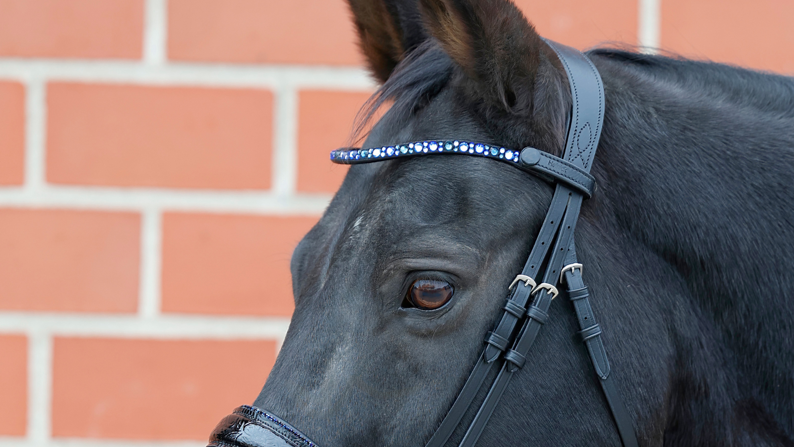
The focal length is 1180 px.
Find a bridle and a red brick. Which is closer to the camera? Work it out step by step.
Bridle: at (492, 366), depth ≈ 90.9 cm
Red brick: at (158, 135), depth ≈ 127.8 cm
Depths: 90.9 < 127.8
Closer to the camera: bridle
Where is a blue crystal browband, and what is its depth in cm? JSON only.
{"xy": [477, 149], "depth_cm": 92.4}
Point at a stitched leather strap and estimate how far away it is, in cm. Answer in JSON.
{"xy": [605, 373], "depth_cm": 92.6}
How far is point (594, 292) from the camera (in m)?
0.934
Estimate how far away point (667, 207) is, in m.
0.959
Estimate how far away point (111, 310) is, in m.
1.280
